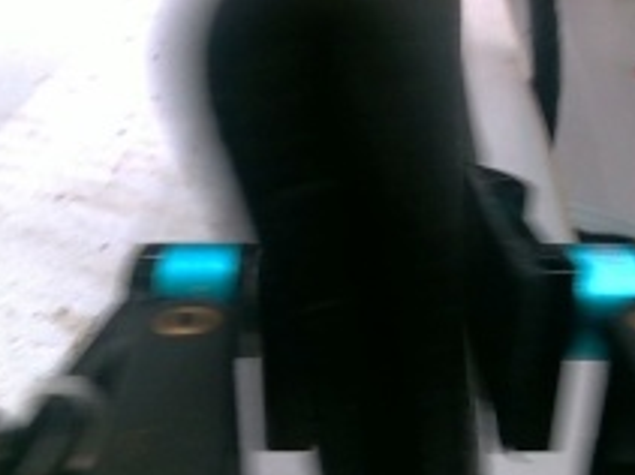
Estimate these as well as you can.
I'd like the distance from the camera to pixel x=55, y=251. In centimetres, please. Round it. About 23 cm from the camera.
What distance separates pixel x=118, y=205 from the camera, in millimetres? Roughly 250 mm.
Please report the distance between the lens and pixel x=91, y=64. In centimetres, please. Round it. Depth: 32 cm.
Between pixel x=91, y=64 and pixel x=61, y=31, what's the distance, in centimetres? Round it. roughly 4 cm
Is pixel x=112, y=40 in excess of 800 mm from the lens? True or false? False
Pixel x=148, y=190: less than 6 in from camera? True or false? False
